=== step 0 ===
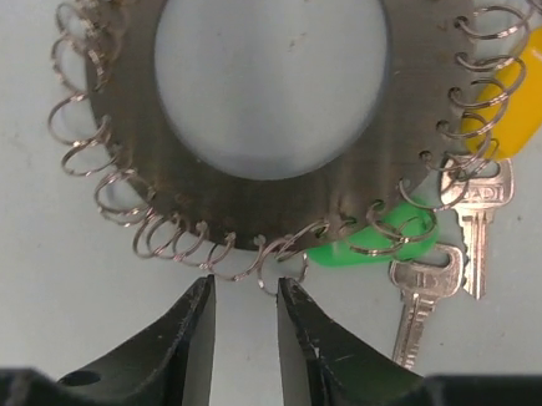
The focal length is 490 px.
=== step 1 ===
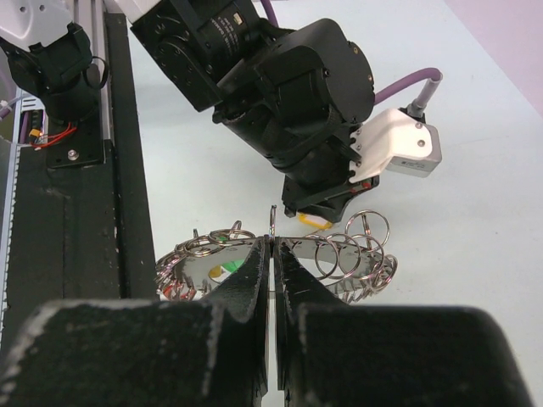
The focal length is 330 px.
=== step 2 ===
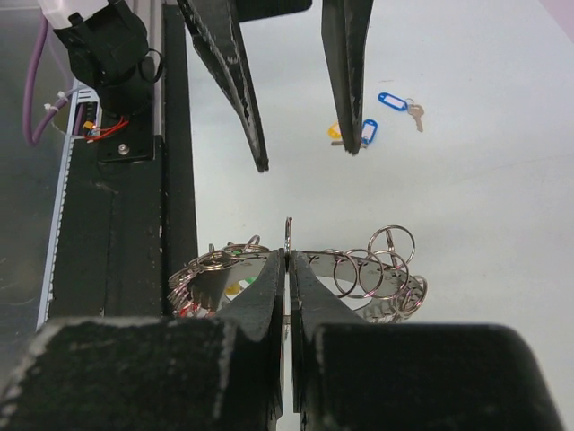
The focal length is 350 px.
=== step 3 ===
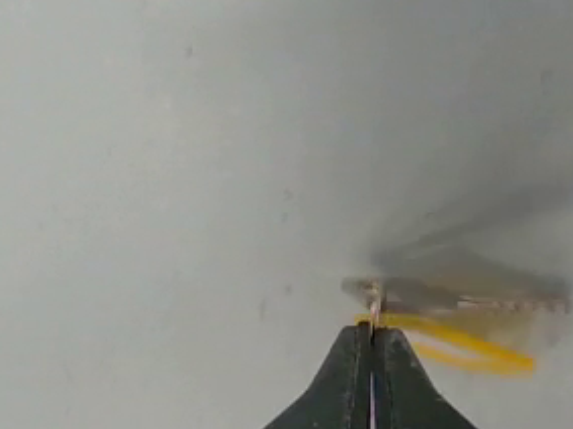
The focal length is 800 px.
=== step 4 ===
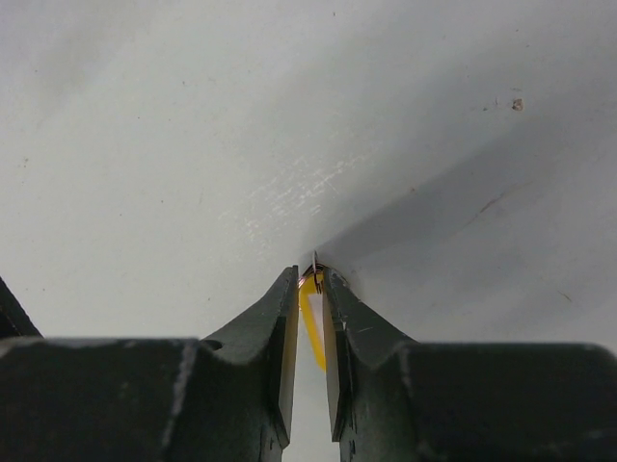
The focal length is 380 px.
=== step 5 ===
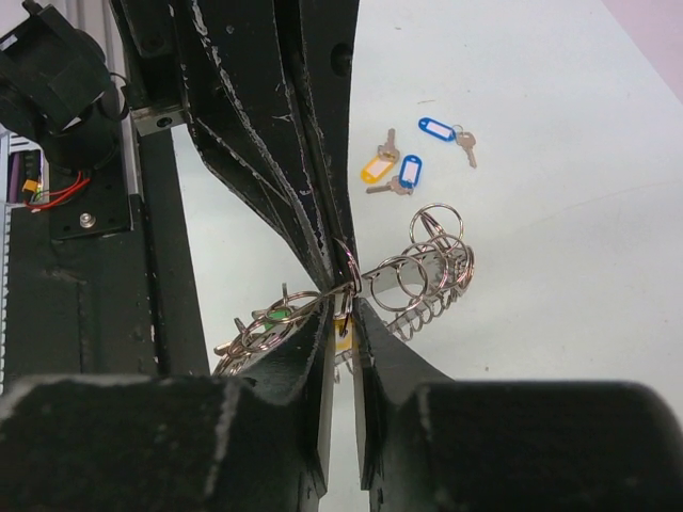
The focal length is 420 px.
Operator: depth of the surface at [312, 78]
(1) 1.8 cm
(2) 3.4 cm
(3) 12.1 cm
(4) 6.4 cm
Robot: (3) 12.1 cm
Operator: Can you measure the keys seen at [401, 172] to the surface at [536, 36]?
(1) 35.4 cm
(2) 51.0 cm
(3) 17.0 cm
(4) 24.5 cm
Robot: (1) 35.4 cm
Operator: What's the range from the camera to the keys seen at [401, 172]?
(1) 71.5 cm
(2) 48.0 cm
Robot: (2) 48.0 cm
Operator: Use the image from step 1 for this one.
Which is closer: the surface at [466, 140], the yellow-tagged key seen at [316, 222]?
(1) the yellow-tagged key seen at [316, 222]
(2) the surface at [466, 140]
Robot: (1) the yellow-tagged key seen at [316, 222]
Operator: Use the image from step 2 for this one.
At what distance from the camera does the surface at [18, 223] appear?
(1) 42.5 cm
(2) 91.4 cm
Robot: (1) 42.5 cm
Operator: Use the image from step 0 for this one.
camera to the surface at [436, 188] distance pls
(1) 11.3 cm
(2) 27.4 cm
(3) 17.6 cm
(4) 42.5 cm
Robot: (3) 17.6 cm
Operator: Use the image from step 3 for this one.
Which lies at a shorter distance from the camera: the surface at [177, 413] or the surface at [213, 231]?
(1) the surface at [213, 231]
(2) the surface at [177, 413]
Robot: (1) the surface at [213, 231]
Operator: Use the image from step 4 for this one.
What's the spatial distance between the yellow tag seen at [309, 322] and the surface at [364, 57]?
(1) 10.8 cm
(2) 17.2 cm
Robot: (1) 10.8 cm
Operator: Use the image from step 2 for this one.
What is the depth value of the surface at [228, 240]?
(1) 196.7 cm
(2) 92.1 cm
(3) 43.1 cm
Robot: (3) 43.1 cm
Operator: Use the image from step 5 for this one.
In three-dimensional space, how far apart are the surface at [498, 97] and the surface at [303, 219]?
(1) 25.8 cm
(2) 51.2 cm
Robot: (2) 51.2 cm
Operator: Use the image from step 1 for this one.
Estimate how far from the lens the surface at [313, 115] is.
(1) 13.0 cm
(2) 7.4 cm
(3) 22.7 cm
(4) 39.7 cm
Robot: (3) 22.7 cm
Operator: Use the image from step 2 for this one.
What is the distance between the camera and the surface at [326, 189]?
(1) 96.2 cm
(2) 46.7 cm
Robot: (2) 46.7 cm
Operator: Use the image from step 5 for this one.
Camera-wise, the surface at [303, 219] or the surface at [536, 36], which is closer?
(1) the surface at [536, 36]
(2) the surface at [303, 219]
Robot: (2) the surface at [303, 219]
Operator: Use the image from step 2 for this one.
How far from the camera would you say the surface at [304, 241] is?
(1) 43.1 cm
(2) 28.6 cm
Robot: (1) 43.1 cm
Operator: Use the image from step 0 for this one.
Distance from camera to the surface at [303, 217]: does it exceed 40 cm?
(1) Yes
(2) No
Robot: (2) No
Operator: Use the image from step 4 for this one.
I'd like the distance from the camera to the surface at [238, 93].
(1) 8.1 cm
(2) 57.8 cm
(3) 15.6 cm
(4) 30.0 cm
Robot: (3) 15.6 cm
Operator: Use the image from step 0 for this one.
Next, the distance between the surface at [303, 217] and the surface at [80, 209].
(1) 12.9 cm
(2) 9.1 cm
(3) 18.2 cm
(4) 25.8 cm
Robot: (2) 9.1 cm
